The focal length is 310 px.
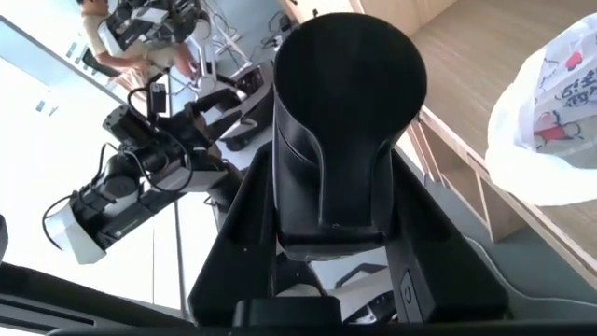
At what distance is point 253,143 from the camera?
6.772ft

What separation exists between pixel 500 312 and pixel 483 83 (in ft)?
2.228

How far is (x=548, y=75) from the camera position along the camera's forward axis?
45.0 cm

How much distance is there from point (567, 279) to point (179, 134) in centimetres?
115.1

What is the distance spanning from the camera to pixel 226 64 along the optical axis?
2.607m

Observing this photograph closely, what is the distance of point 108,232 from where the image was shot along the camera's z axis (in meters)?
0.585

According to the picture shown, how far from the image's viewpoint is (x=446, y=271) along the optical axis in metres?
0.074

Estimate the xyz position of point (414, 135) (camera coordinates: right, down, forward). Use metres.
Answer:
(0.398, -0.108, 1.030)

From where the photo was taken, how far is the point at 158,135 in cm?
52.8

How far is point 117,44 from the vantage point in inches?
52.90

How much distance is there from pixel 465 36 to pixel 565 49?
287mm

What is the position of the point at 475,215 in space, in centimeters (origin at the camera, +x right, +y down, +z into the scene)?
(62.7, 16.7, 106.4)

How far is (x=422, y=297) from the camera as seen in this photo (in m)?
0.074

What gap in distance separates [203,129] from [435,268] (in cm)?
51.5

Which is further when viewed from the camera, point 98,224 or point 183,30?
point 183,30

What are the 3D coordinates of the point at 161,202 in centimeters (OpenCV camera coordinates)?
(-25.9, 6.6, 58.0)

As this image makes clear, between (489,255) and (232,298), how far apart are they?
122.1 cm

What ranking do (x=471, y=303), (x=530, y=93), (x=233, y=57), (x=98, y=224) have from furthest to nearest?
(x=233, y=57)
(x=98, y=224)
(x=530, y=93)
(x=471, y=303)

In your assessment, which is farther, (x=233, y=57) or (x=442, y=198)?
(x=233, y=57)

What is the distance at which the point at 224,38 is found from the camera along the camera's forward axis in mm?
2594

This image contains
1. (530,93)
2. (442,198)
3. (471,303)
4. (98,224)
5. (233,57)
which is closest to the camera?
(471,303)

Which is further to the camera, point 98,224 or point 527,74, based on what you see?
point 98,224

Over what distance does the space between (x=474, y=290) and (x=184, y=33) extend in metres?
1.624
